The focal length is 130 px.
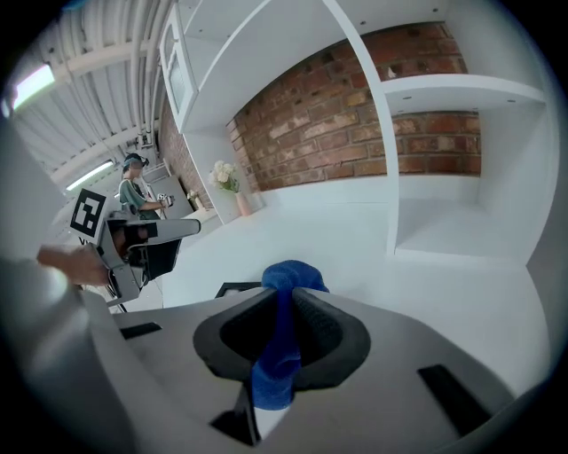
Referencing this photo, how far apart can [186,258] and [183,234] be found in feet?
1.280

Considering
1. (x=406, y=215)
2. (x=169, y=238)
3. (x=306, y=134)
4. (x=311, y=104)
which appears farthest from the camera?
(x=306, y=134)

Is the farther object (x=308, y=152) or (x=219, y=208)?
(x=219, y=208)

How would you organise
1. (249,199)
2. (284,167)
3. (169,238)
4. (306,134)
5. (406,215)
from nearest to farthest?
(169,238) → (406,215) → (306,134) → (284,167) → (249,199)

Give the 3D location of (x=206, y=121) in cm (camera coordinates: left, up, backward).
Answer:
(36.6, 47.0, -48.1)

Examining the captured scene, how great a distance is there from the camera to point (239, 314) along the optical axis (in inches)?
2.50

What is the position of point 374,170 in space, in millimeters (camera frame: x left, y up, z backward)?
(-305, 181, -401)

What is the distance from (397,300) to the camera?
0.434 ft

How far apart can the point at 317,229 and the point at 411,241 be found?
218mm

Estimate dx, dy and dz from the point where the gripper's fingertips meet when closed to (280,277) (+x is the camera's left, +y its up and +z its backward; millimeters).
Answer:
(-2, 6, -5)

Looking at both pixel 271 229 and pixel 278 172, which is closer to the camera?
pixel 271 229

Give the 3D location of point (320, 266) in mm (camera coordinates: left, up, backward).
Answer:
(-64, -80, -237)

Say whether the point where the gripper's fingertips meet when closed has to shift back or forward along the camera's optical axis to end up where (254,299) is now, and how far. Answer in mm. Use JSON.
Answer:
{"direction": "back", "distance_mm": 24}

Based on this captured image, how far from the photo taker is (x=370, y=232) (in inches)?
10.64

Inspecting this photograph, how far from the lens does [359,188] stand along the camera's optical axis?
39.0 cm

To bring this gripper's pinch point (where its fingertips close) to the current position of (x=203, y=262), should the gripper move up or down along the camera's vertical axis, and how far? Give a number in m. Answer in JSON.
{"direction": "down", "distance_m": 0.074}

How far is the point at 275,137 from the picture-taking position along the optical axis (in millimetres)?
567

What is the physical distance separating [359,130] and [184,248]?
1.377m

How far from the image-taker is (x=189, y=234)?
177 millimetres

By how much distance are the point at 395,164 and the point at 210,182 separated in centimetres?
63.1

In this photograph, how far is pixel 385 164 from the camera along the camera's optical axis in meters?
0.366

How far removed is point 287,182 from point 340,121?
1.205ft

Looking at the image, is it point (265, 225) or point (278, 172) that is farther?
point (278, 172)

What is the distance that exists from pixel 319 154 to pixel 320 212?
24.3 cm

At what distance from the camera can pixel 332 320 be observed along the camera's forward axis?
0.061m

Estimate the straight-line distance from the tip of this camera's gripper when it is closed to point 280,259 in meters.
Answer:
0.187

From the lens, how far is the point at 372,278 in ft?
0.578
